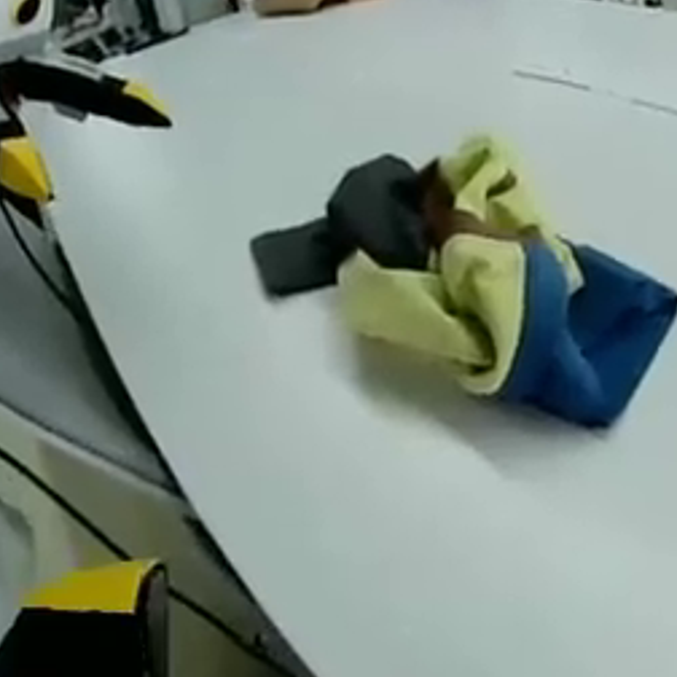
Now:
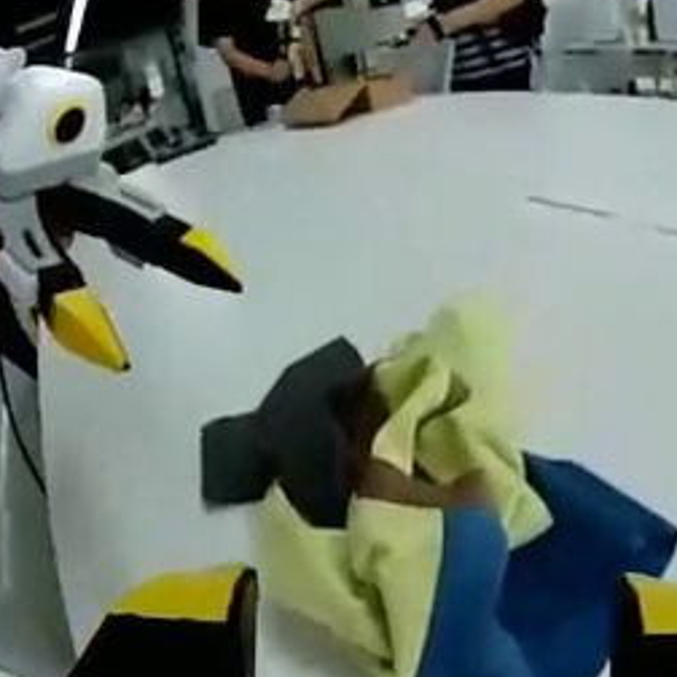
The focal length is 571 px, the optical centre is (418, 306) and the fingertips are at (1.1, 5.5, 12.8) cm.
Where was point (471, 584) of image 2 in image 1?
[548, 302]
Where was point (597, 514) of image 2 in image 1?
[616, 278]
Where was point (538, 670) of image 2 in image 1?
[599, 378]
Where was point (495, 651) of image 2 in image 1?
[572, 359]
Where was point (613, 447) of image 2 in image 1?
[622, 239]
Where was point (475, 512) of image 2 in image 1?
[542, 251]
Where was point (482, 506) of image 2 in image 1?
[545, 249]
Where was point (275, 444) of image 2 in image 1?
[349, 222]
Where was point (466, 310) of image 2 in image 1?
[493, 136]
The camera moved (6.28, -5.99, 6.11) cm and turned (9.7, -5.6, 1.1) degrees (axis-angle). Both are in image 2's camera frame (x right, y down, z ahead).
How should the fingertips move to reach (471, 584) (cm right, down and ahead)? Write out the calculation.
In image 1: (548, 302)
Lens distortion: too large to triangulate
Depth by eye ≈ 17.9 cm
Right of the camera ≈ 1.8 cm
Down from the camera ≈ 9.5 cm
From the fingertips = (right, down, depth) - fingertips = (1.8, 9.5, 17.9) - (1.1, 5.5, 12.8) = (0.7, 4.0, 5.1) cm
Between the fingers? no
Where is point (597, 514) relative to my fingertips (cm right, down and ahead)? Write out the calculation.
In image 1: (616, 278)
Lens distortion: too large to triangulate
Depth by eye ≈ 23.6 cm
Right of the camera ≈ 8.0 cm
Down from the camera ≈ 9.4 cm
From the fingertips = (right, down, depth) - fingertips = (8.0, 9.4, 23.6) - (1.1, 5.5, 12.8) = (6.9, 3.9, 10.8) cm
Between the fingers? no
